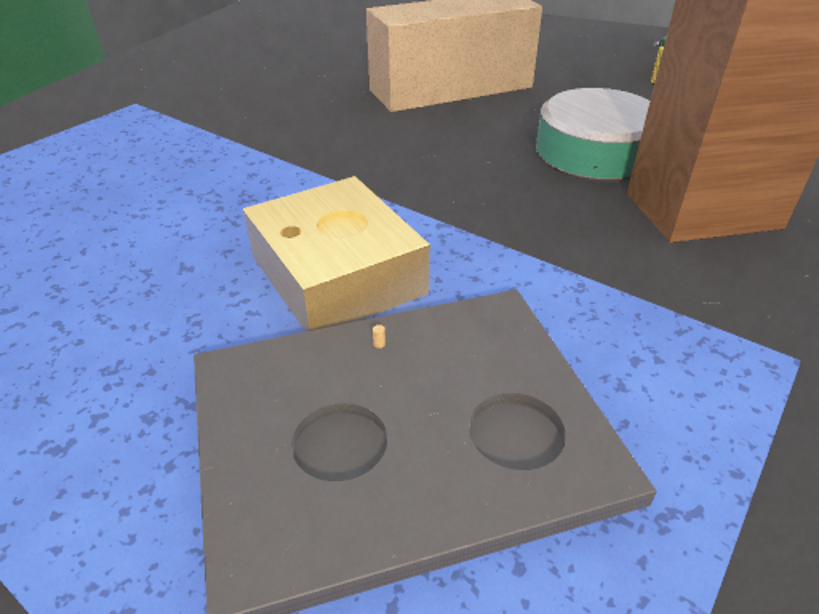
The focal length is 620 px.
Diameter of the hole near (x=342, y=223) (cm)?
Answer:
about 2.6 centimeters
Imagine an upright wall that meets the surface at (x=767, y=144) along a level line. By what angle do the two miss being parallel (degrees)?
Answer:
about 0°
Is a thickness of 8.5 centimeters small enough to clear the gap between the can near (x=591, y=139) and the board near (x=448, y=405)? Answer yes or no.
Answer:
yes
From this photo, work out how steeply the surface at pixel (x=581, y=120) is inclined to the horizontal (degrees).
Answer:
about 1°
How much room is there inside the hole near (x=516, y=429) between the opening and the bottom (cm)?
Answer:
about 0.7 centimeters
